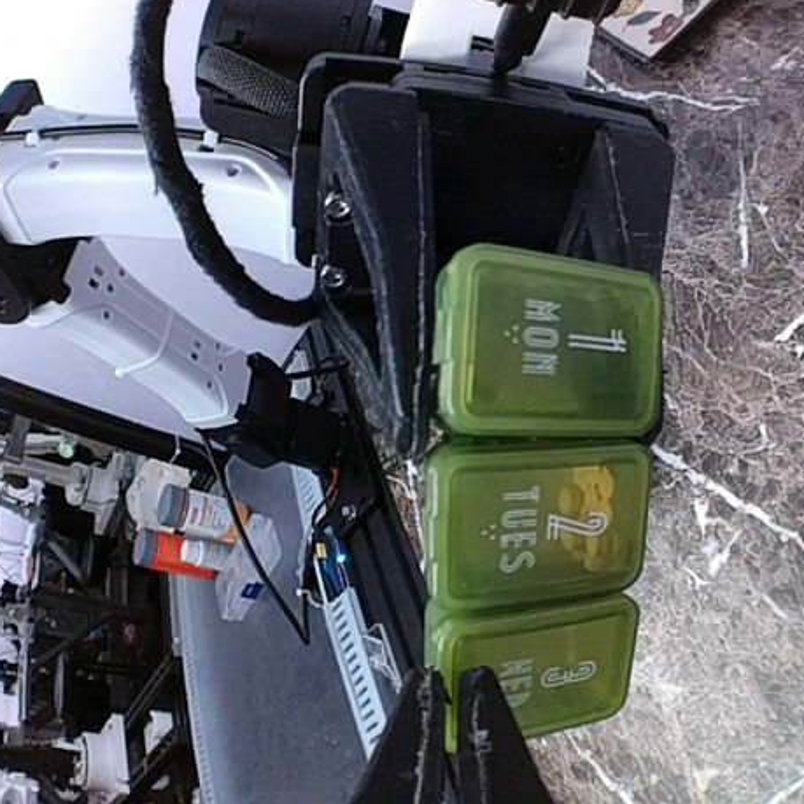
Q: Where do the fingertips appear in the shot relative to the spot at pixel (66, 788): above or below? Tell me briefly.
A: In the shot, the fingertips are above the spot at pixel (66, 788).
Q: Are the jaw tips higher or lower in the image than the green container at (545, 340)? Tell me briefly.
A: In the image, the jaw tips appear lower than the green container at (545, 340).
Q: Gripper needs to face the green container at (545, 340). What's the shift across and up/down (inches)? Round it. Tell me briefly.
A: Move 1 inch right and 2 inches up.
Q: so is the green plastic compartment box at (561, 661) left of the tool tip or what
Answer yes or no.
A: no
